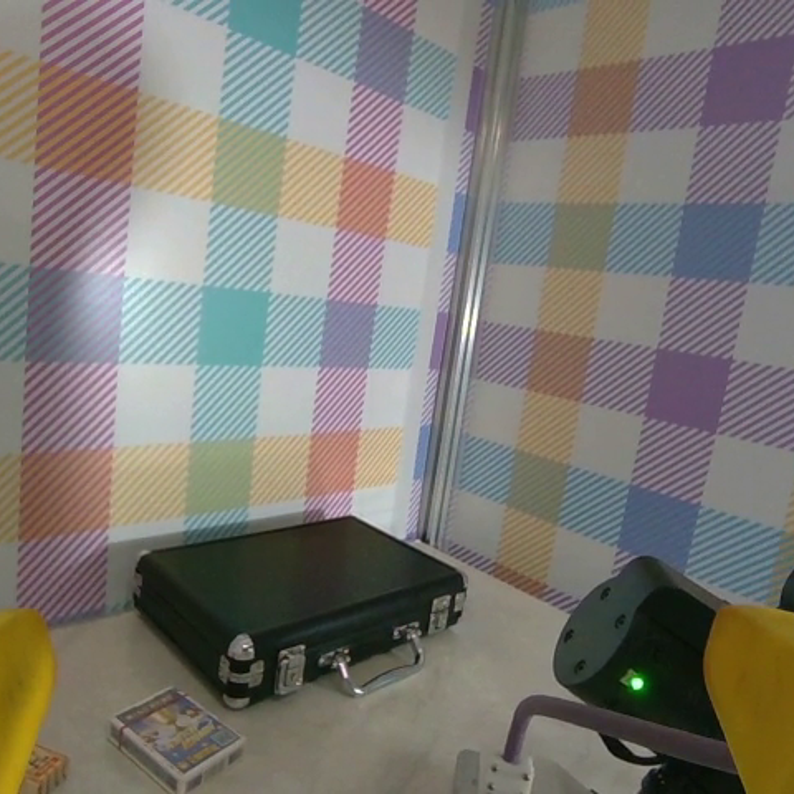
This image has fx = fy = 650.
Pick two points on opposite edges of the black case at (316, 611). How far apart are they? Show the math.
Real size: about 31.1 cm
Opposite edges: (167, 637), (465, 587)
Size in pixels = sqrt((465 - 167)^2 + (637 - 587)^2) = 302 px
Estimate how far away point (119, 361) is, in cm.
65.5
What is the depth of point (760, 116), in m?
0.711
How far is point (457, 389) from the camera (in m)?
0.997
